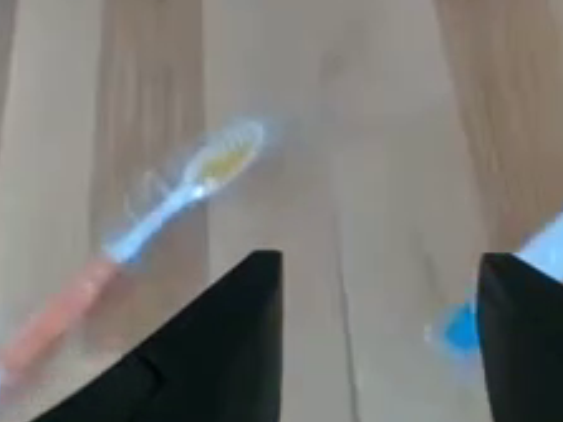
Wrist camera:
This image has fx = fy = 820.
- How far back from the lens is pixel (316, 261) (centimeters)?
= 25.1
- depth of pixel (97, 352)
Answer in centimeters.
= 26.7
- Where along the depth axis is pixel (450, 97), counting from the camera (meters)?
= 0.257
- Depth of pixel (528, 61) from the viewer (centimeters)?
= 25.2
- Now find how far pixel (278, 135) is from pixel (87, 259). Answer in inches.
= 3.1
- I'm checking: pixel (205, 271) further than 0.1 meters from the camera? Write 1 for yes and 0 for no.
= 1
